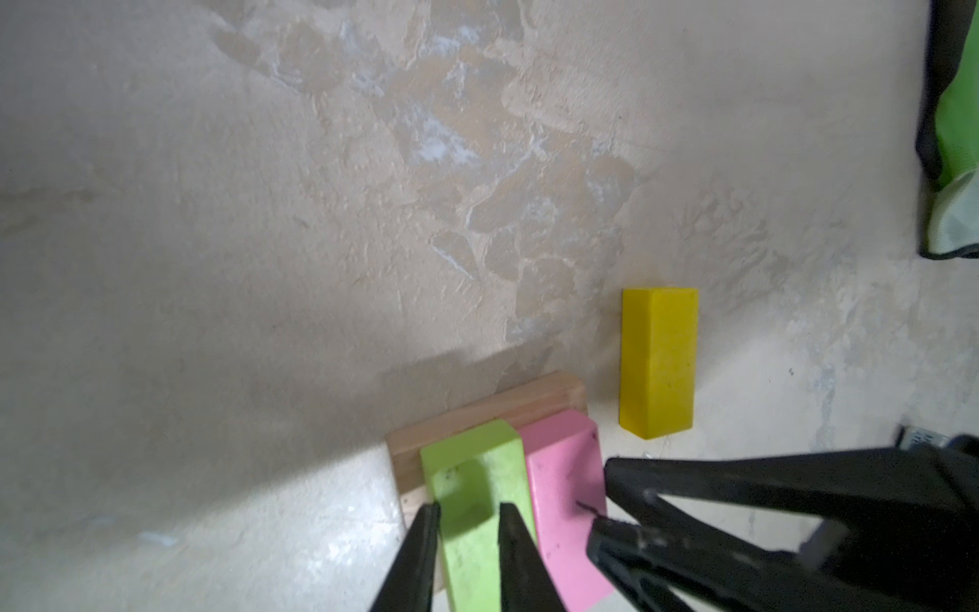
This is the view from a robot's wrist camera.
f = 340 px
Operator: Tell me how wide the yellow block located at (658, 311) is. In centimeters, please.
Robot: 3.3 centimeters
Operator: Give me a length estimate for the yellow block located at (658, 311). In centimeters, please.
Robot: 6.0 centimeters
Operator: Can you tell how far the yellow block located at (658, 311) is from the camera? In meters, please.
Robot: 0.143 meters
